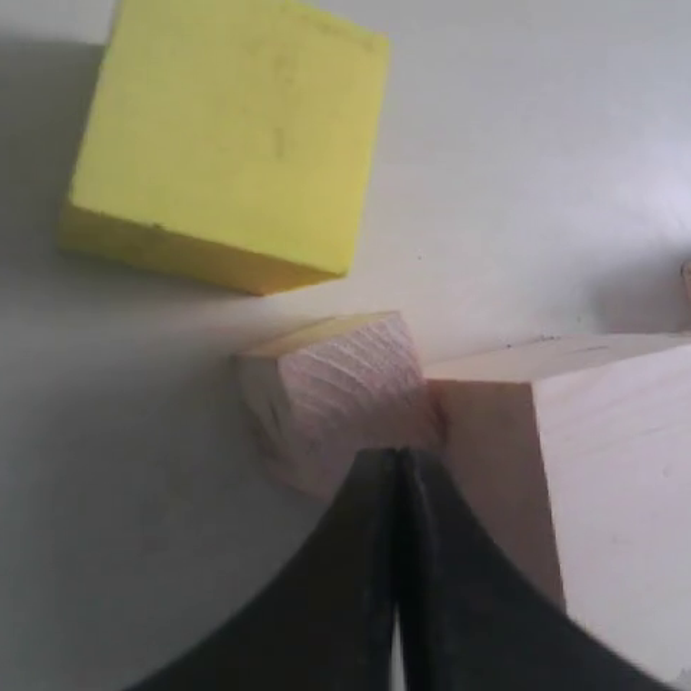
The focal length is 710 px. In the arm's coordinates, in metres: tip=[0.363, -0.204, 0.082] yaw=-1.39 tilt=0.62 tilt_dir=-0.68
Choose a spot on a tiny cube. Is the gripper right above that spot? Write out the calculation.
Tiny cube: pixel (336, 396)
Where the gripper would land: (271, 445)
Offset right in the image: about 0.012 m
Offset up in the image: about 0.013 m
Image right, in the arm's axes = (cos(yaw), sin(yaw)) = (cos(-1.39), sin(-1.39)) = (0.180, -0.984)
Image up, in the arm's axes = (-sin(yaw), cos(yaw)) = (0.984, 0.180)
Move = offset right * image right + offset up * image up = 0.012 * (0.180, -0.984) + 0.013 * (0.984, 0.180) = (0.015, -0.009) m
New position = tip + move = (0.363, -0.204) + (0.015, -0.009) = (0.378, -0.213) m
Distance to move = sqrt(0.015^2 + (-0.009)^2) = 0.017 m
Lined up (within 0.02 m)? 0.017 < 0.02, so yes
